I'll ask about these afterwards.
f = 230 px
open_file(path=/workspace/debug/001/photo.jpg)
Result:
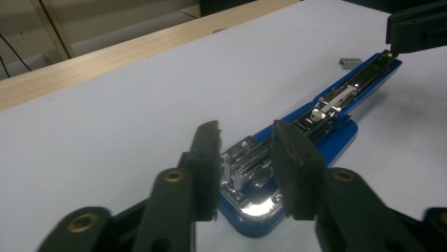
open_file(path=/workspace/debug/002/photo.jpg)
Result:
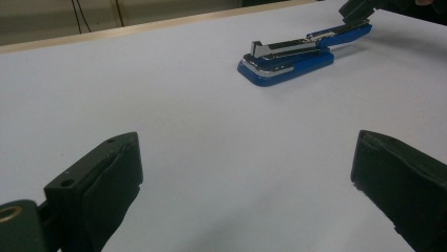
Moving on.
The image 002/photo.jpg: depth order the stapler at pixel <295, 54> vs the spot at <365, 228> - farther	stapler at pixel <295, 54>
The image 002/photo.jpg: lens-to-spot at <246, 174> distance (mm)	176
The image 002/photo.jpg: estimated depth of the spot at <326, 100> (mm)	251
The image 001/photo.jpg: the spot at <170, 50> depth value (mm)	288
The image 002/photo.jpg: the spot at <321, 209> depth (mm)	157
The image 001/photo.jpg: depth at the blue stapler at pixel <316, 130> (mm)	161
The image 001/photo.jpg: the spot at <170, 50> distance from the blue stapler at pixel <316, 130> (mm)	208
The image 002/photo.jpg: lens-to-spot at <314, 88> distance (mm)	268
